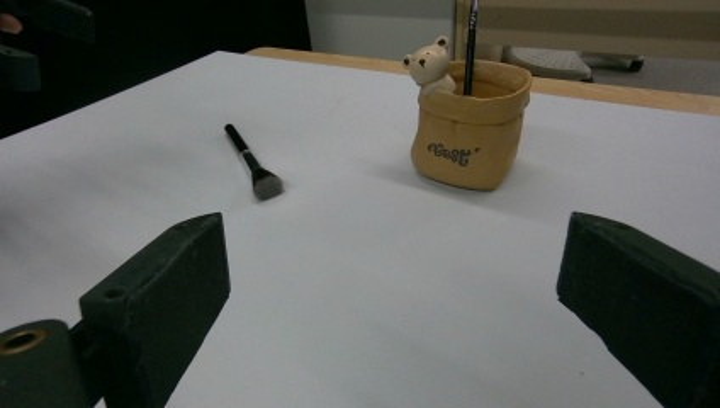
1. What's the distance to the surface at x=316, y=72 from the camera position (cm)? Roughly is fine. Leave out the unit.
53
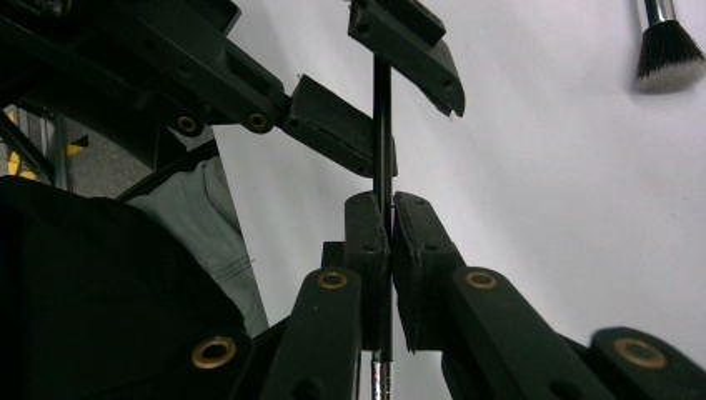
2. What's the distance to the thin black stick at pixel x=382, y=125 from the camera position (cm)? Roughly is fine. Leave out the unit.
9
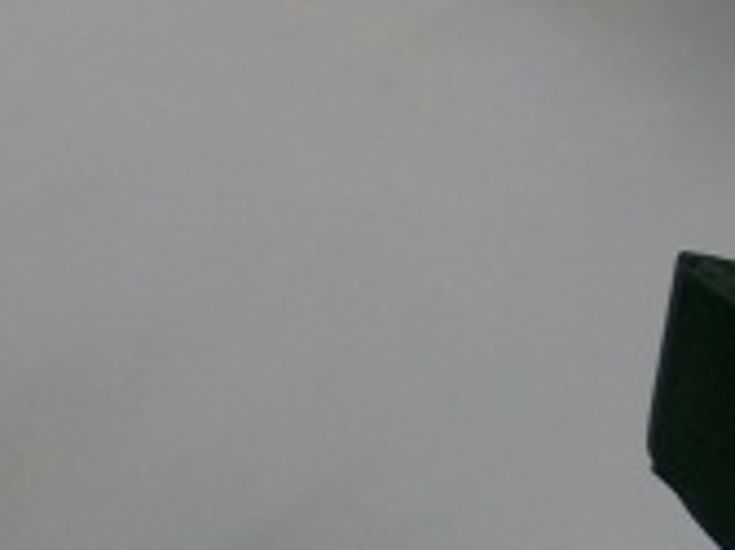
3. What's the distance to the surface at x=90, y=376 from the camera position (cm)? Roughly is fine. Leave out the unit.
22
